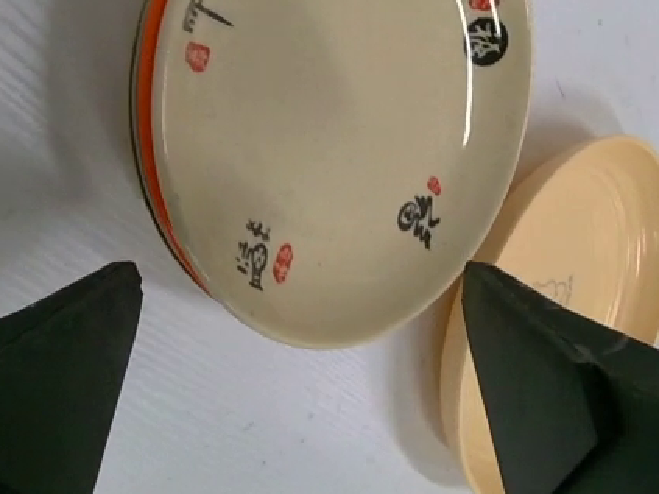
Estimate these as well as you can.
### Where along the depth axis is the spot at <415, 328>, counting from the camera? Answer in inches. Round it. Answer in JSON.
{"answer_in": 11}

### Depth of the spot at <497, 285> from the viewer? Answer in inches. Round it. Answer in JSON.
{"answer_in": 5}

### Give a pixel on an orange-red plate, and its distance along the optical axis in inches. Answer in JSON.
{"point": [148, 91], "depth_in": 5}

